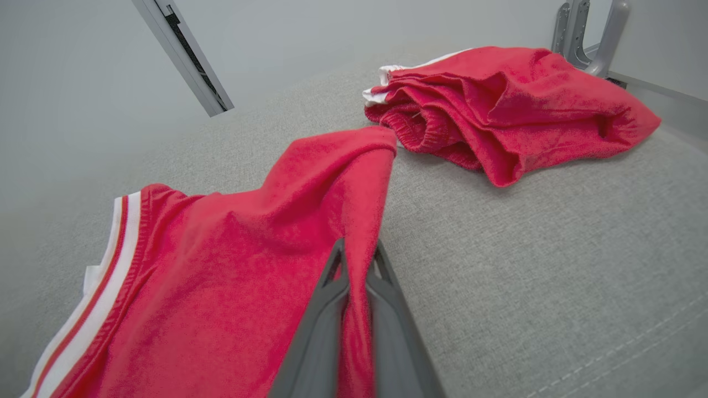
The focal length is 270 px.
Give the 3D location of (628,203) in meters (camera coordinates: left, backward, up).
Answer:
(-0.164, -0.158, 0.010)

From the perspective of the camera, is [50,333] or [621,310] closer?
[621,310]

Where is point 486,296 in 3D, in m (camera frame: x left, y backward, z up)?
(-0.069, -0.143, -0.040)

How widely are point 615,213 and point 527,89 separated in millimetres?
89

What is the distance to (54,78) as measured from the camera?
533mm

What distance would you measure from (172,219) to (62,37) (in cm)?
64.9

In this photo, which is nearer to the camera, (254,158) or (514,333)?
(514,333)

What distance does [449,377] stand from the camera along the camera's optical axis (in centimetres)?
12.2

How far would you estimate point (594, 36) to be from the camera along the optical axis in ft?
2.603

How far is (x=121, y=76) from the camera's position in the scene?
0.572 metres

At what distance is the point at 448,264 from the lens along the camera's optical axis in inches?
6.22

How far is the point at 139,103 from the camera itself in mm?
611

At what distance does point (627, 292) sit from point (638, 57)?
0.913m

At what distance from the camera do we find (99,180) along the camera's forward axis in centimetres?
33.9

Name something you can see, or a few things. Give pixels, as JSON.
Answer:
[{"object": "garment", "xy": [232, 265]}]

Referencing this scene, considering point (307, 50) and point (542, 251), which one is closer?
point (542, 251)

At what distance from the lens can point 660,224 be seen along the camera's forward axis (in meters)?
0.146

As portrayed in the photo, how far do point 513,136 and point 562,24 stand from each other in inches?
37.65
